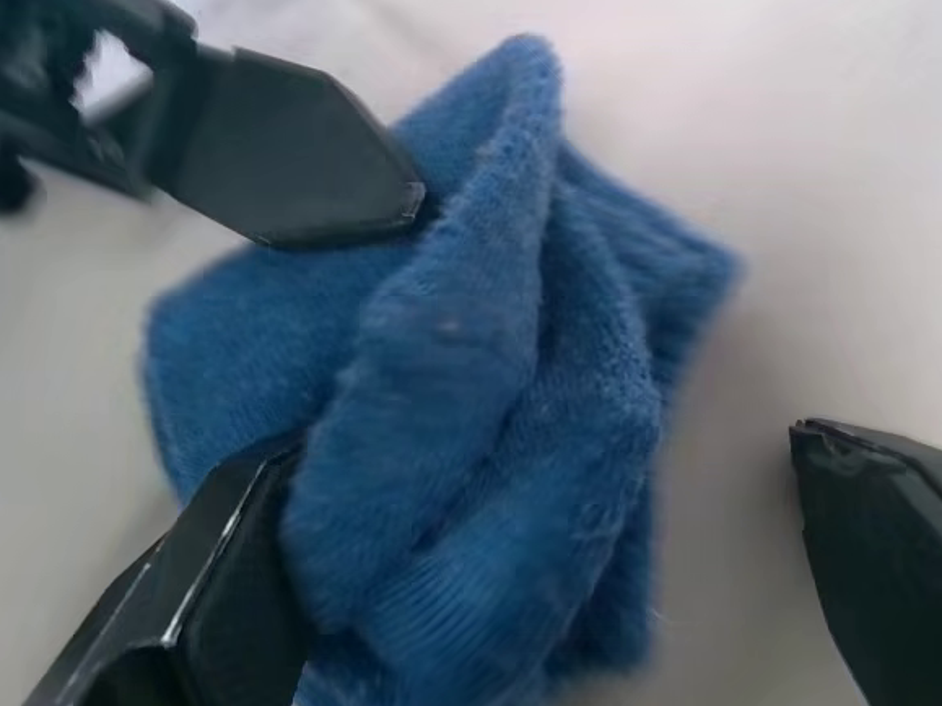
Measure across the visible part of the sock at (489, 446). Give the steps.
Real size ≈ 8.1 cm
Edge pixels: (342, 250), (646, 656)
Apparent size = √((646 - 342)² + (656 - 250)²) = 507 px
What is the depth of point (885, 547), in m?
0.07
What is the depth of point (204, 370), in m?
0.10
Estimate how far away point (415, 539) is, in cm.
7.6
